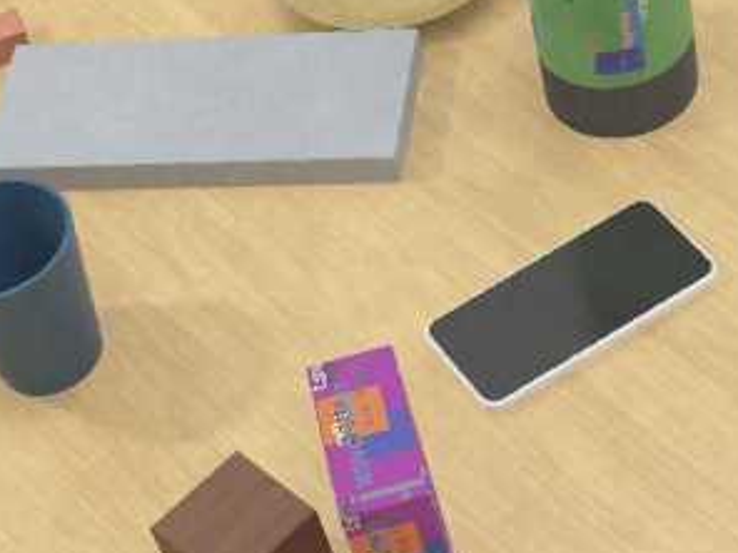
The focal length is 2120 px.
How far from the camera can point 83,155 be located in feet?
4.028

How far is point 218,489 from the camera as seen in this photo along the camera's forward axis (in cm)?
100.8

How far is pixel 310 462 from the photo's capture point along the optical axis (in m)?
1.081

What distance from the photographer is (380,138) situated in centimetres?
119.0

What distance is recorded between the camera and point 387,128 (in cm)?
119.4

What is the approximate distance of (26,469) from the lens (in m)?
1.114

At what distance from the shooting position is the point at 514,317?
3.627 ft

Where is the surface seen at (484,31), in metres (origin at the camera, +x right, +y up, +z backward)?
(0.069, 0.146, -1.263)

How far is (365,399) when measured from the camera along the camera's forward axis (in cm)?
87.0

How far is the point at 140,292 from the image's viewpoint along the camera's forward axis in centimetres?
118.0
